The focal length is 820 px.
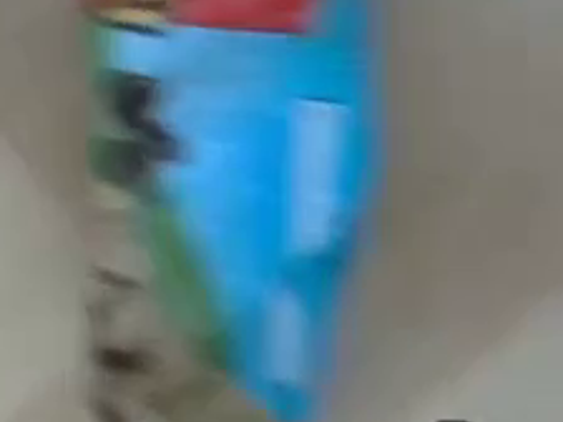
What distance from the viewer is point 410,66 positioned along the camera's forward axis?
0.122 m

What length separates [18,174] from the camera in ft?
0.418

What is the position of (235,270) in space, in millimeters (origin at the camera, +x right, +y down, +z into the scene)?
(-7, 9, 116)

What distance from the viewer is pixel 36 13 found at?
0.121 meters

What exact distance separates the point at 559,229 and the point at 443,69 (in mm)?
30

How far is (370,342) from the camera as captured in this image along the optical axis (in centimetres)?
13.4

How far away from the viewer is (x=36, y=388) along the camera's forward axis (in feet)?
0.451

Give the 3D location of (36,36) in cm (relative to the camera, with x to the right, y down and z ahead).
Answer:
(-3.7, -2.6, 12.2)

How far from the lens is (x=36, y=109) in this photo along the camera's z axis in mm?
125

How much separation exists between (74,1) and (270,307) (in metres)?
0.053

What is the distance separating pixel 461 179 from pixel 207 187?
0.128 feet

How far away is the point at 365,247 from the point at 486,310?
2.2 cm

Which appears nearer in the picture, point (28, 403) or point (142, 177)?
point (142, 177)

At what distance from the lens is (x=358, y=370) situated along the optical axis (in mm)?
135

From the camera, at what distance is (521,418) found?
0.135 m

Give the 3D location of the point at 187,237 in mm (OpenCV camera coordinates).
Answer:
(-14, 4, 115)

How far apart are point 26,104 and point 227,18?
0.036 metres

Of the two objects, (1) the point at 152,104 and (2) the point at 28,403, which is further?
(2) the point at 28,403

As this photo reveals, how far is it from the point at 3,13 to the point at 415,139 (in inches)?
2.50

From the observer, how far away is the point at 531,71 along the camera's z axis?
0.122 m
